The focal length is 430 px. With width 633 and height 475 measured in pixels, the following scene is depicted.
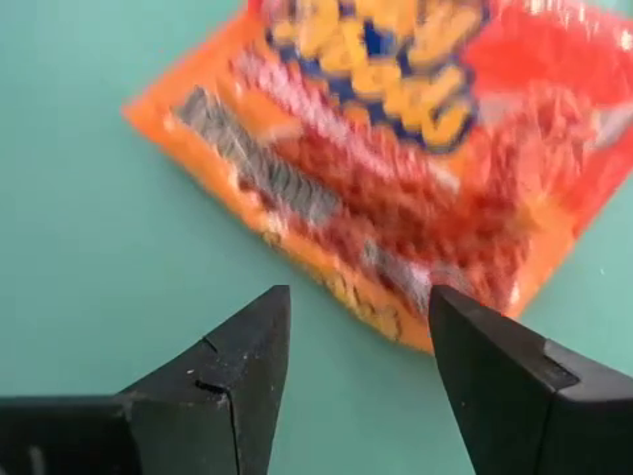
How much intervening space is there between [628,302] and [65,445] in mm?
168

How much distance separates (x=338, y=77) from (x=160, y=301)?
96 millimetres

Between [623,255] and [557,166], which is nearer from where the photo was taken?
[557,166]

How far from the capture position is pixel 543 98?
12.4 cm

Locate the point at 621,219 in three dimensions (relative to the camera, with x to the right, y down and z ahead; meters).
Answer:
(0.114, -0.007, 0.155)

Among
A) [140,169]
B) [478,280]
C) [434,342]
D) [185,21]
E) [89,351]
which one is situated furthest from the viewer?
[185,21]

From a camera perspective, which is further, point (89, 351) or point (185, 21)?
point (185, 21)

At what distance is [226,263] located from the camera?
0.501ft

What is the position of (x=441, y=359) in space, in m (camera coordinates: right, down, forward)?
(0.028, 0.028, 0.097)

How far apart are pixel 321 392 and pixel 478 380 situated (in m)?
0.068

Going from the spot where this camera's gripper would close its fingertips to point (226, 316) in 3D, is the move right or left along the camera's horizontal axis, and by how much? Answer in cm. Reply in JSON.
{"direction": "left", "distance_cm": 4.4}

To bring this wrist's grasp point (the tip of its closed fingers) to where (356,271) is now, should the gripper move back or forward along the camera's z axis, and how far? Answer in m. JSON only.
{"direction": "forward", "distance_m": 0.023}

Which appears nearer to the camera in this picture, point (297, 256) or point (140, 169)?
point (297, 256)

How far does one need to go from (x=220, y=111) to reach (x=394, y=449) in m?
0.123

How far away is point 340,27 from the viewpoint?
141 millimetres

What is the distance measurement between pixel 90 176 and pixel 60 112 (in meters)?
0.034

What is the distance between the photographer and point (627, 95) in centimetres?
12.0

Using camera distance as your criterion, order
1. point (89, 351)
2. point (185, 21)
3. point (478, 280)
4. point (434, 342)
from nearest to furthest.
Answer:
point (434, 342)
point (478, 280)
point (89, 351)
point (185, 21)

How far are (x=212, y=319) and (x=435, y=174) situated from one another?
86 millimetres

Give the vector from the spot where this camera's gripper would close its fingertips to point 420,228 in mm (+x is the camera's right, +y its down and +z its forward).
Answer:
(17, -21, 19)

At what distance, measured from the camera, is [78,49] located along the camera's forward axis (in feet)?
0.612

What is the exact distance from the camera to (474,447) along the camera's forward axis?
8.2 cm

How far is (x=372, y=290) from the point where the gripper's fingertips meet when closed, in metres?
0.022

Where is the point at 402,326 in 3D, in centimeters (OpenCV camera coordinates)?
(2.6, 2.7, 13.0)

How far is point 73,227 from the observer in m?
0.158

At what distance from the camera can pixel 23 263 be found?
0.504 feet

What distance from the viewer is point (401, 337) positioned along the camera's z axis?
131 millimetres
